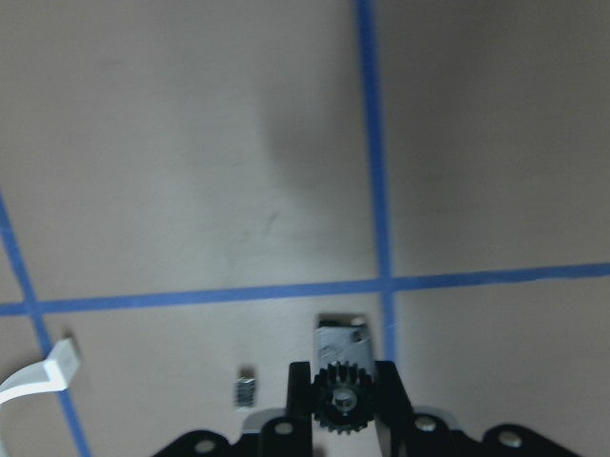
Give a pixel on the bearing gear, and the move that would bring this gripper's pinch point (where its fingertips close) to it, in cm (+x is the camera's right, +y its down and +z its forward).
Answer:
(342, 401), offset (-0.2, -0.5, -2.6)

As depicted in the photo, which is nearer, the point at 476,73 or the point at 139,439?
the point at 476,73

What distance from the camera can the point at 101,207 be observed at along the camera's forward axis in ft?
0.913

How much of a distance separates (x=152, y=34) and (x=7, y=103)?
0.097 metres

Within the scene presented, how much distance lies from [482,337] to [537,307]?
0.135 ft

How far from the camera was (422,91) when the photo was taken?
25.4 cm

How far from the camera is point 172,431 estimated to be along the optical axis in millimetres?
337

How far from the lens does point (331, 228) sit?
0.282m

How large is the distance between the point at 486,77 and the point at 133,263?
24.5 cm

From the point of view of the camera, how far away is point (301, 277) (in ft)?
0.964

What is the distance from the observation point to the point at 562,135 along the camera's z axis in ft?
0.860

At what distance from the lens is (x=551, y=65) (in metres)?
0.249

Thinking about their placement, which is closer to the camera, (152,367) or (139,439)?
(152,367)

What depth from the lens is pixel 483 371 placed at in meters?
0.318

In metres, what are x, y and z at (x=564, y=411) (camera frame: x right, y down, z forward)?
(0.193, 0.136, 0.330)

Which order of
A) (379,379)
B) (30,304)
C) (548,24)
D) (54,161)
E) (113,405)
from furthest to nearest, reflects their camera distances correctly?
(113,405)
(30,304)
(54,161)
(548,24)
(379,379)

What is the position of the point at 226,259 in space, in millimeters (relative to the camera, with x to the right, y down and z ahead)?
(-53, 19, 290)

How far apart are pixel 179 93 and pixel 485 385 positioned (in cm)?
28.8
